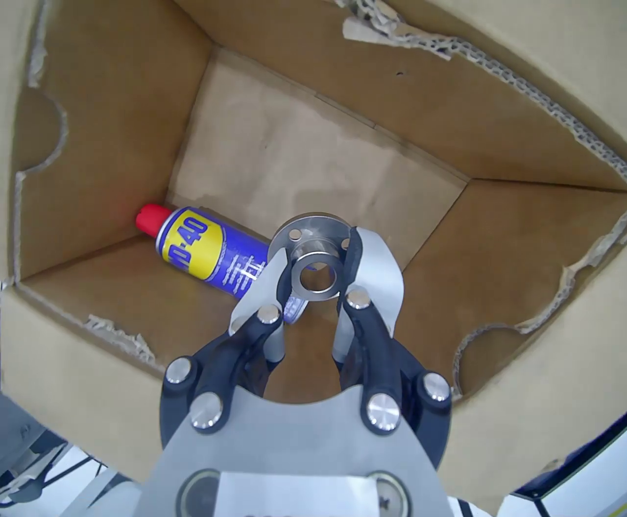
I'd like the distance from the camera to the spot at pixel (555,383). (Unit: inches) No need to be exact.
5
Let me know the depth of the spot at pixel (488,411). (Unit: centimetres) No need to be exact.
14
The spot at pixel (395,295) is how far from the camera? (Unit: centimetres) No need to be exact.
9
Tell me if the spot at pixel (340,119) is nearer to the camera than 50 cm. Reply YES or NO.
YES
